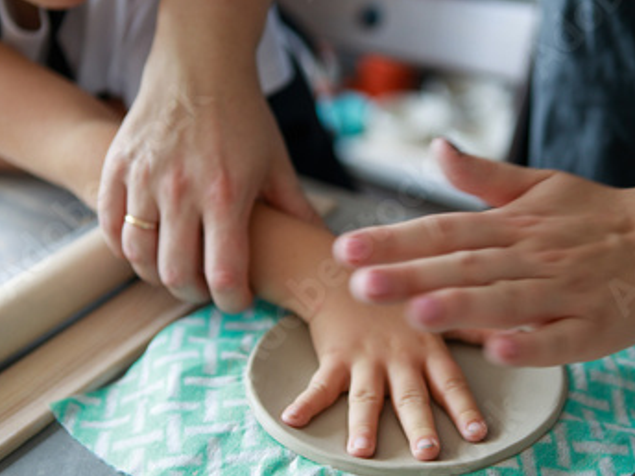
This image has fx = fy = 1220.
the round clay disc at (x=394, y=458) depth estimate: 56.5 centimeters
